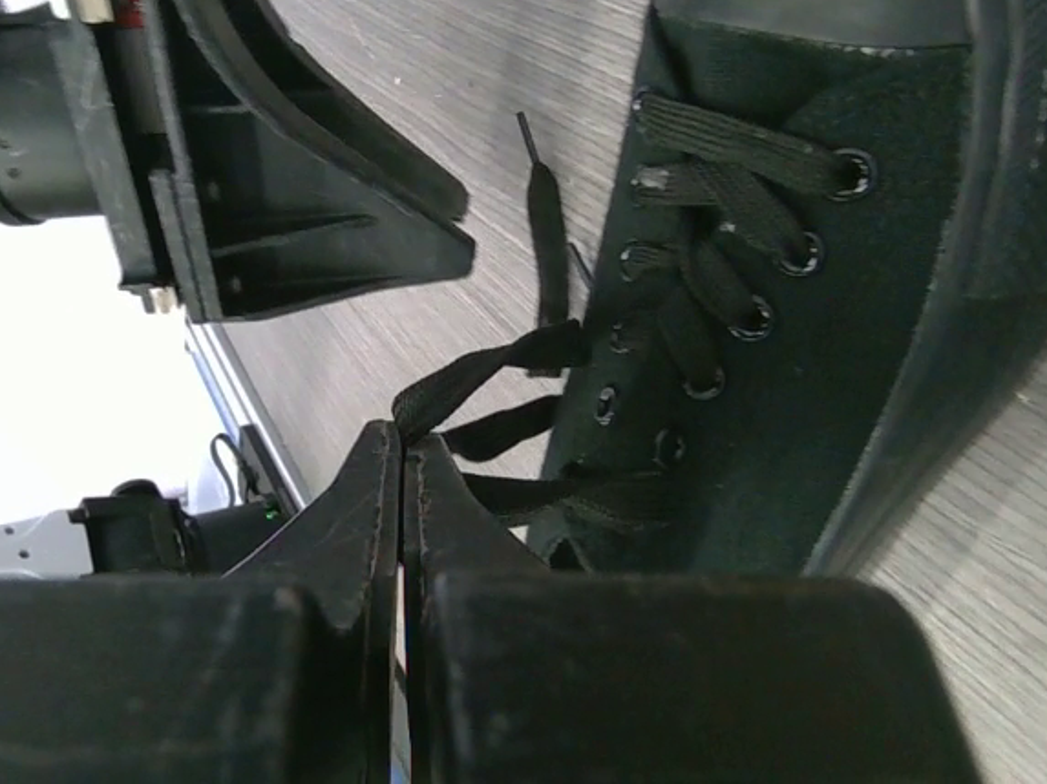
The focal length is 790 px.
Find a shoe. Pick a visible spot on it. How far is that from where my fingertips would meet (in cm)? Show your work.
Where the fingertips would meet: pixel (404, 437), depth ≈ 14.9 cm
Shoe: pixel (854, 218), depth ≈ 13.7 cm
Forward = object depth - fingertip depth = 13.7 - 14.9 = -1.2 cm
Right of the fingertips ≈ 7.9 cm
Down from the fingertips ≈ -3.9 cm
Total distance = sqrt(forward^2 + right^2 + down^2) = sqrt((-1.2)^2 + 7.9^2 + (-3.9)^2) = 8.9 cm
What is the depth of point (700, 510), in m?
0.172
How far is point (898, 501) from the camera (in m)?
0.160
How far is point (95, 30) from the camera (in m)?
0.185
